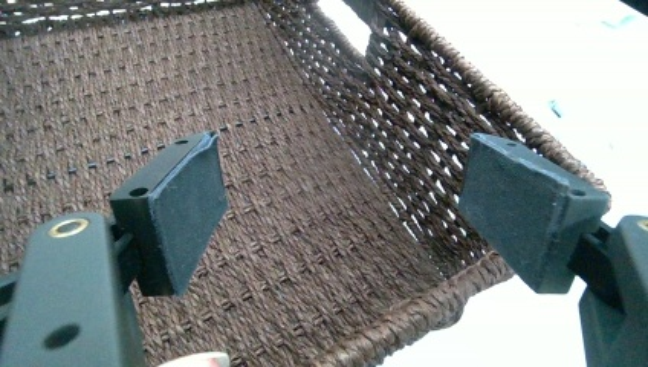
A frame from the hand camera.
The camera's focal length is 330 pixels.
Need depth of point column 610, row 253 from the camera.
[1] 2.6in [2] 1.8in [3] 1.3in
1
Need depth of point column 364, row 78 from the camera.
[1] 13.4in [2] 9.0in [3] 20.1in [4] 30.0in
2
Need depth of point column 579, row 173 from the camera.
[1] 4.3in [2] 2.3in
1
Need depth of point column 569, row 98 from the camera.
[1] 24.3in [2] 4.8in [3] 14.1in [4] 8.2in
3
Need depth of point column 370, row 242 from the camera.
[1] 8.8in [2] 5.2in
1
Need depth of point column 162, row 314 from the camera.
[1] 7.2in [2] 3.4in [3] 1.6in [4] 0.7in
1
